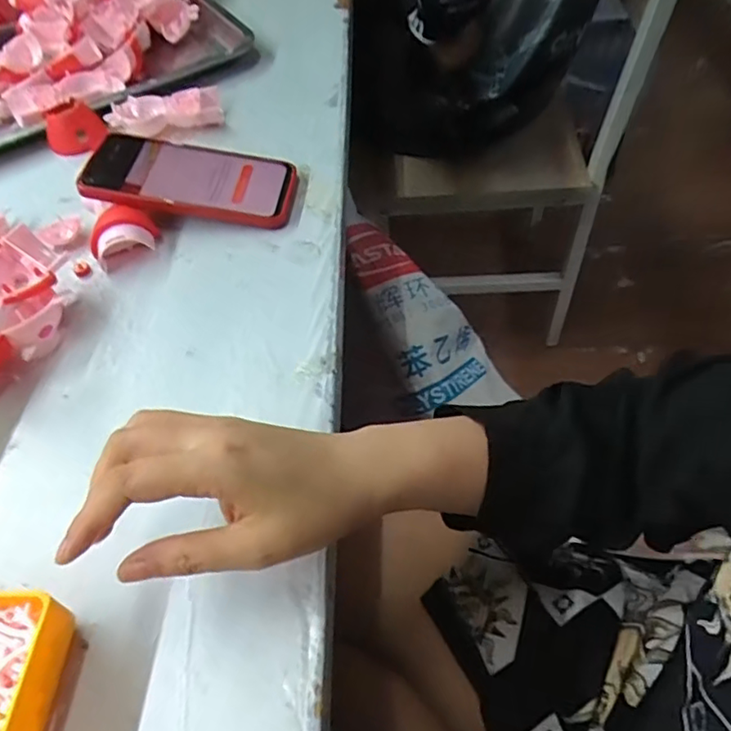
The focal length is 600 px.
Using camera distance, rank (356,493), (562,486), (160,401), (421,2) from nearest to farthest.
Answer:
(356,493) < (562,486) < (160,401) < (421,2)

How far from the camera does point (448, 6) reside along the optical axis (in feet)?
2.380

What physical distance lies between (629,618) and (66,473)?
0.399 m

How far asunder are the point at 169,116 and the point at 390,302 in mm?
379

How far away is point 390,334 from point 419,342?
0.135 ft

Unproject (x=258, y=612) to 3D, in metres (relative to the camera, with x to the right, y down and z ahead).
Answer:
(-0.055, 0.127, 0.311)

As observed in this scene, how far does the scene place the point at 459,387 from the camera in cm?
85.0

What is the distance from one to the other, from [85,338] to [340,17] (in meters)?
0.490

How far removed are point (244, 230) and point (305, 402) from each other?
0.566ft

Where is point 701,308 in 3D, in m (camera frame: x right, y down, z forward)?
(0.719, -0.122, 1.290)

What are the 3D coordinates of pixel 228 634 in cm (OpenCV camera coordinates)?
(-6.9, 13.6, 30.5)

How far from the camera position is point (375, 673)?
0.460 meters

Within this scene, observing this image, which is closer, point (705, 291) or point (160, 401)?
point (160, 401)

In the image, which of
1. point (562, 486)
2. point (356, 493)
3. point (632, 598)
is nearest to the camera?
point (356, 493)

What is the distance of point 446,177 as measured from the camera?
102.5 cm

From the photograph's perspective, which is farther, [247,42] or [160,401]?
[247,42]

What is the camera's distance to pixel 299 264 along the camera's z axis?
45.2cm

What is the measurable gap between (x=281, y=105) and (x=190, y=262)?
0.225 meters

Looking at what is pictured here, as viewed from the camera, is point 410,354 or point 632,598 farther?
point 410,354

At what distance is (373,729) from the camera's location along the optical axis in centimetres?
45.5

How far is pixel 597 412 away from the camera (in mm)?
354

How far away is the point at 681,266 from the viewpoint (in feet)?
4.227

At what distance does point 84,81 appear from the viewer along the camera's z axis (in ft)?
1.960
